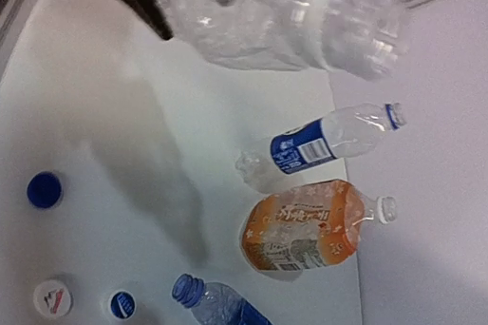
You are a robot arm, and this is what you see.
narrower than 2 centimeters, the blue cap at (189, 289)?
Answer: nope
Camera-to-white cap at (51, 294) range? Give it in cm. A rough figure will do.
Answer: 22 centimeters
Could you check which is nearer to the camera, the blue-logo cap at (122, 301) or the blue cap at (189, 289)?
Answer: the blue-logo cap
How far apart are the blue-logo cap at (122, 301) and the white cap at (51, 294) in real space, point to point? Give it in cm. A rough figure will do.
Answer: 7 centimeters
